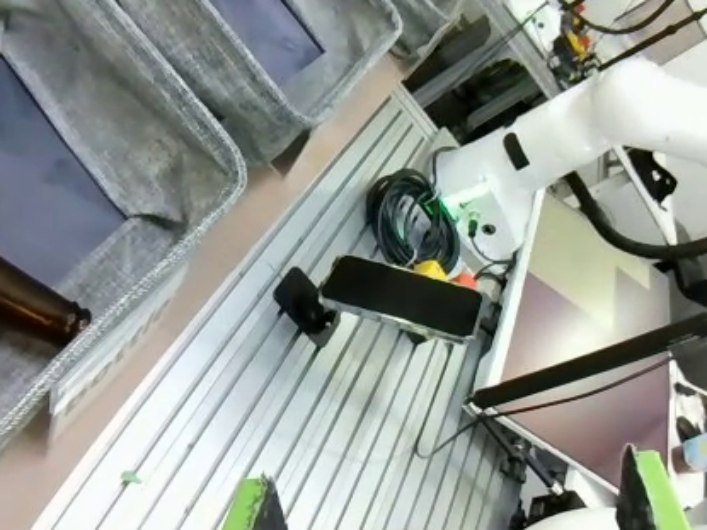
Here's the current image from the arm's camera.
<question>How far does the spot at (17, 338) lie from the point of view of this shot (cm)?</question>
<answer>31.0 cm</answer>
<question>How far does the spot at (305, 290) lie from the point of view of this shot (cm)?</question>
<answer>68.9 cm</answer>
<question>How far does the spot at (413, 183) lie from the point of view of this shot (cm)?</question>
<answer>89.9 cm</answer>
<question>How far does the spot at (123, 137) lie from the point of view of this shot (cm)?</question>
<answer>39.8 cm</answer>
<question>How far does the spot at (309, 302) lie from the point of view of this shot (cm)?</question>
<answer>68.4 cm</answer>
